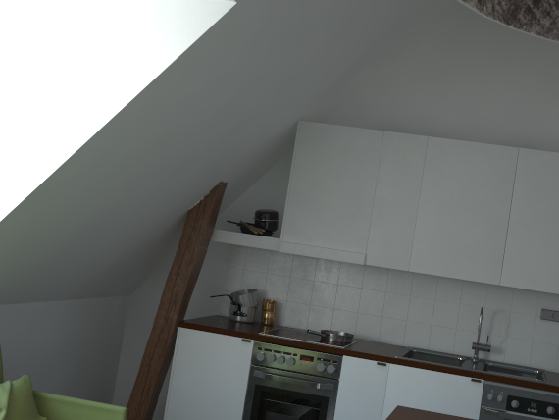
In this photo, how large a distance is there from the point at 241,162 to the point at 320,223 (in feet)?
2.18

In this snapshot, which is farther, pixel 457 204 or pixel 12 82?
pixel 457 204

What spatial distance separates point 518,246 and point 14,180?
3.09 m

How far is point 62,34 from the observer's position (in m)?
4.19

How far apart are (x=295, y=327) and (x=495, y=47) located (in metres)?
2.47

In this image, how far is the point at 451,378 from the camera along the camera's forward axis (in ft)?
17.4

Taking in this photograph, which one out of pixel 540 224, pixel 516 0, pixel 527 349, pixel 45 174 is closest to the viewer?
pixel 516 0

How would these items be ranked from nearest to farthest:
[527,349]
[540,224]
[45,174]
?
[45,174] → [540,224] → [527,349]

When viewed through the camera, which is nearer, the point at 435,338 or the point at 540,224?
the point at 540,224

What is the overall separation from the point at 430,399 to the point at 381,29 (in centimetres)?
237

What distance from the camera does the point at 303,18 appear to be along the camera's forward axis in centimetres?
461

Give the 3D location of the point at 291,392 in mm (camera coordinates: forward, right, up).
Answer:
(5553, 81, -1155)

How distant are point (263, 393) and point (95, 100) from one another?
2.36 metres

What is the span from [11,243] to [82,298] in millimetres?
1555

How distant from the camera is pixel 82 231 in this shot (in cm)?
500

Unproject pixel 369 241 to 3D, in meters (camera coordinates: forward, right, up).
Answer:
(5.77, 0.60, -0.21)

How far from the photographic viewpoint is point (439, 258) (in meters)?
5.64

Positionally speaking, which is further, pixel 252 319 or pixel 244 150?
pixel 252 319

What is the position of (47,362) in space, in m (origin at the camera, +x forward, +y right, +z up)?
(5.68, -1.45, -0.96)

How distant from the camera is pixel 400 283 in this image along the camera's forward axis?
615cm

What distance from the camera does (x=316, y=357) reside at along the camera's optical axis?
553 cm

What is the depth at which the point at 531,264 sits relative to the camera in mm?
5479

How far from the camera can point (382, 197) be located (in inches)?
227
